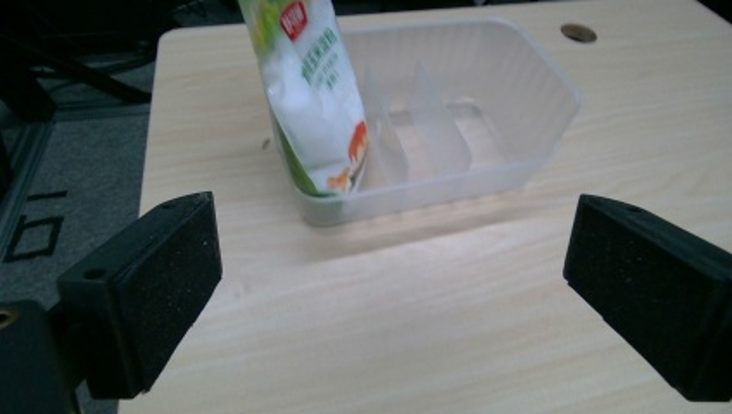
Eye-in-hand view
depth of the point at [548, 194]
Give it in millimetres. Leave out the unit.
349

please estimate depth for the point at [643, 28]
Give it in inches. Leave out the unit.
20.8

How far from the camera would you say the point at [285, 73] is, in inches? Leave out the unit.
8.7

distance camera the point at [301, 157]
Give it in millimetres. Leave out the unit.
250

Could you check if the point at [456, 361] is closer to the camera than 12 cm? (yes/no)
no

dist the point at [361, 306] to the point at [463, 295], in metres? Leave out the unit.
0.079

